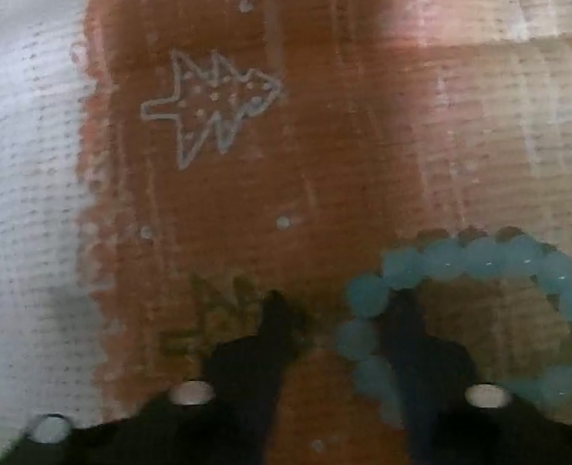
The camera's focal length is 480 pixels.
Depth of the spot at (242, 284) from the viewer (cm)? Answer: In camera coordinates, the spot at (242, 284) has a depth of 12.0 cm.
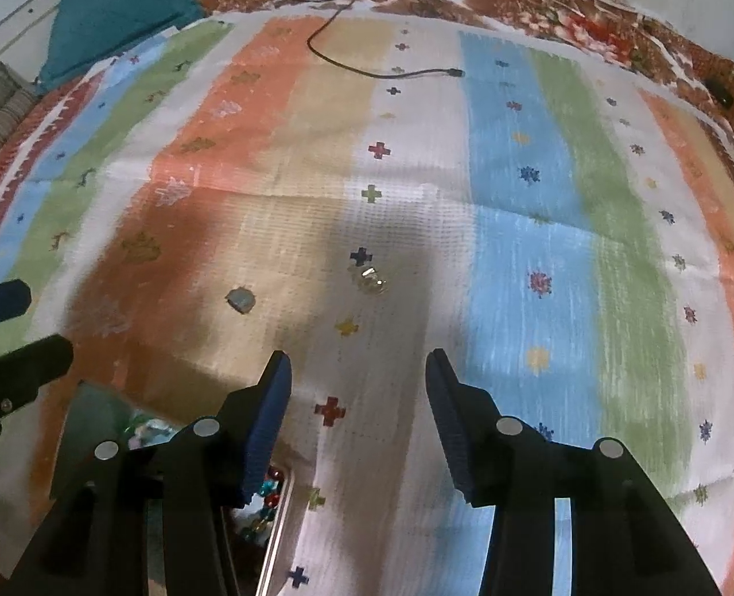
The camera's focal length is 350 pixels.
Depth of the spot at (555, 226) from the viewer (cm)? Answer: In camera coordinates, the spot at (555, 226) has a depth of 26.3 cm.
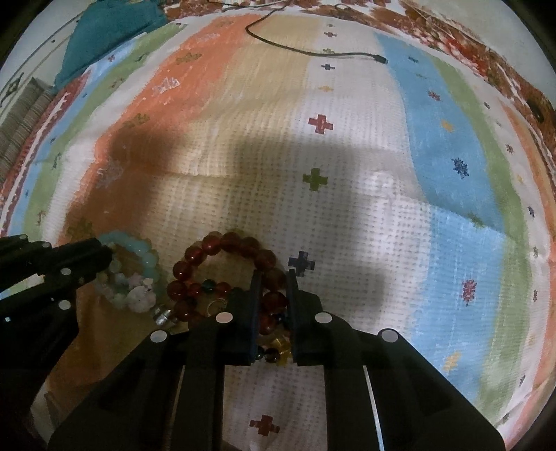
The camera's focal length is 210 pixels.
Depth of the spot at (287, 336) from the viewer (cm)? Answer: In camera coordinates, the spot at (287, 336) has a depth of 11.3 cm.
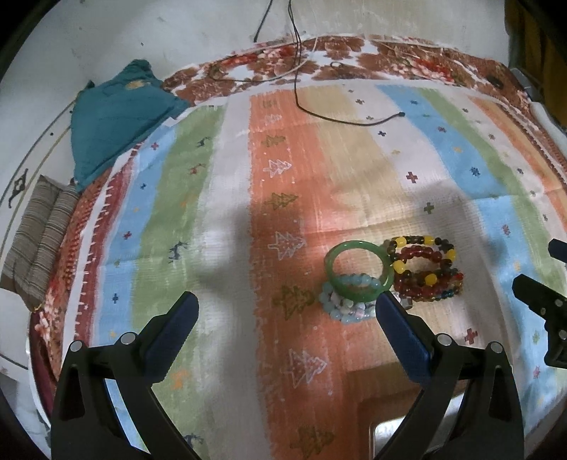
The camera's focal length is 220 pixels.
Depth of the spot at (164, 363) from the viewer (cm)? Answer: In camera coordinates, the spot at (164, 363) has a depth of 6.6 cm.
